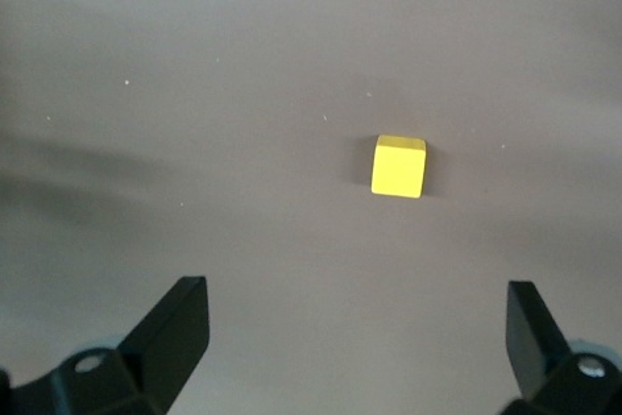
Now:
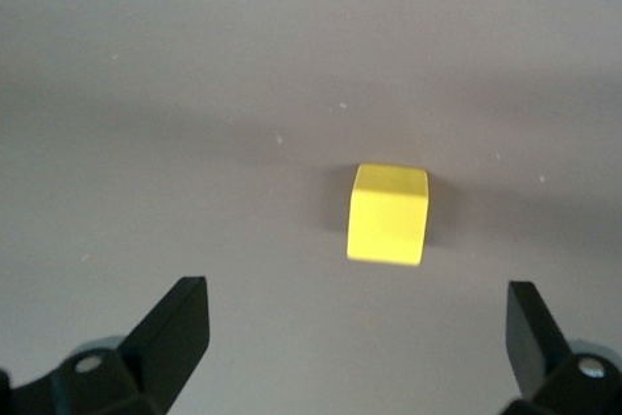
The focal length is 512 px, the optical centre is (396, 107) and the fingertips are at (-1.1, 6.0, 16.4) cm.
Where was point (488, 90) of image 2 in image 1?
[466, 85]
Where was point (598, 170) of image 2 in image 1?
[544, 141]
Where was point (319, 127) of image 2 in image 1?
[352, 109]
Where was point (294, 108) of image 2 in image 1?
[336, 96]
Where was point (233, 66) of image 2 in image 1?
[296, 67]
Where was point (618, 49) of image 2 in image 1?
[552, 58]
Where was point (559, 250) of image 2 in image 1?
[520, 198]
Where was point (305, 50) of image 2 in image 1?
[344, 57]
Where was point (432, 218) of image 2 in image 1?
[428, 173]
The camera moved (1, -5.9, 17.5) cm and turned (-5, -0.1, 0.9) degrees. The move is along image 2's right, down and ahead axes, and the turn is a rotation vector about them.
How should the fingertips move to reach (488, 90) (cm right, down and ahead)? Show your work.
Same point in image 1: (466, 85)
Lens distortion: small
With the camera's turn undone = (466, 85) rotated by (5, 0.1, -0.9) degrees = (467, 39)
Shift in y = 39 - 90 = -51 px
Pixels from centre = 39 - 107 = -68 px
Depth = (focal length · move down - pixels from centre · move ahead) / shift = (512 · (-5.9) - (-68) · 17.5) / (-51) = (-3020.8 - (-1190)) / (-51) = -1830.8 / (-51) = 35.9 cm
Right of the camera = (x - centre x) · depth / focal length = (488 - 396) · 35.9 / 512 = 6.5 cm
Down from the camera = (y - centre y) · depth / focal length = (90 - 107) · 35.9 / 512 = -1.2 cm
From the fingertips = (right, down, depth) - fingertips = (6.5, -1.2, 35.9) - (-1.1, 6.0, 16.4) = (7.6, -7.2, 19.5) cm
Between the fingers? no
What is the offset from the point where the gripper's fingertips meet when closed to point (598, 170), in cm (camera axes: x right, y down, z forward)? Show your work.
Same point in image 1: (544, 141)
Lens distortion: small
With the camera's turn undone = (544, 141) rotated by (5, 0.1, -0.9) degrees = (545, 94)
Shift in y = 94 - 170 = -76 px
Pixels from centre = 94 - 107 = -13 px
Depth = (focal length · move down - pixels from centre · move ahead) / shift = (512 · (-5.9) - (-13) · 17.5) / (-76) = (-3020.8 - (-227.5)) / (-76) = -2793.3 / (-76) = 36.8 cm
Right of the camera = (x - centre x) · depth / focal length = (598 - 396) · 36.8 / 512 = 14.5 cm
Down from the camera = (y - centre y) · depth / focal length = (170 - 107) · 36.8 / 512 = 4.5 cm
From the fingertips = (right, down, depth) - fingertips = (14.5, 4.5, 36.8) - (-1.1, 6.0, 16.4) = (15.6, -1.5, 20.4) cm
Between the fingers? no
